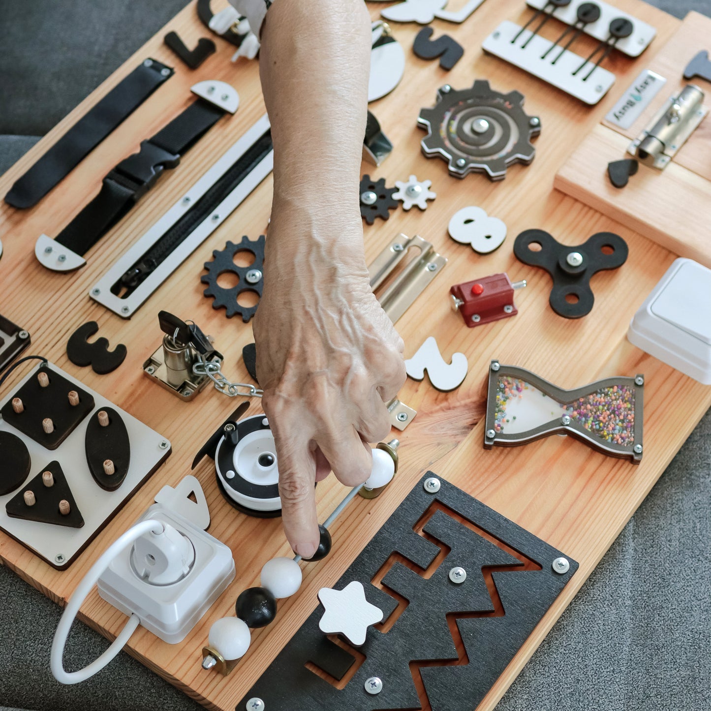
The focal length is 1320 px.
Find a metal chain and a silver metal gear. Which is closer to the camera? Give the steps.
Metal chain: pixel (223, 380), depth ≈ 92.3 cm
Silver metal gear: pixel (479, 129), depth ≈ 102.3 cm
Depths: 92.3 < 102.3
Closer: metal chain
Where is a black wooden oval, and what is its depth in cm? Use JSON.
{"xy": [107, 448], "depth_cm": 89.6}
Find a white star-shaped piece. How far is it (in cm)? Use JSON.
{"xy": [348, 612], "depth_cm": 83.1}
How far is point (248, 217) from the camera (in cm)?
99.9
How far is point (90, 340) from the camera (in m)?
0.950
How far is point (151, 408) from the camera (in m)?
0.922
